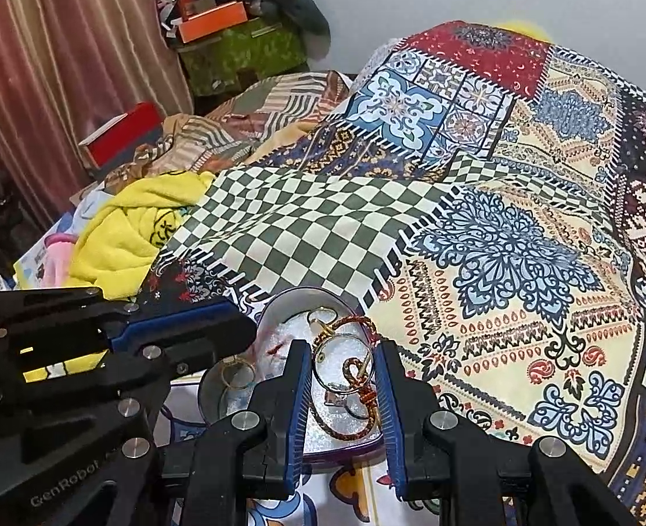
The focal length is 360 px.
[request] In terms of distance to the camera, which is greater: the quilt at pixel (x=523, y=251) or point (x=47, y=258)?
[reply] point (x=47, y=258)
[request] Distance between point (x=372, y=86) and the quilt at pixel (x=523, y=251) please
In centimeters, please.
[reply] 36.3
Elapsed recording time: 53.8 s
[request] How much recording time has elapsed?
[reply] The elapsed recording time is 53.8 s.
[request] Depth to point (x=230, y=390), please. In centimeters, please.
[reply] 18.2
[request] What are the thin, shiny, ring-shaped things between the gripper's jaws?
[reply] They look like bracelets or bangles.
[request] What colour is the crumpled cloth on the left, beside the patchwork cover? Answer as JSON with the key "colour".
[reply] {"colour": "yellow"}
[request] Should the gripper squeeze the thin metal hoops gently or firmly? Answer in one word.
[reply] Gently
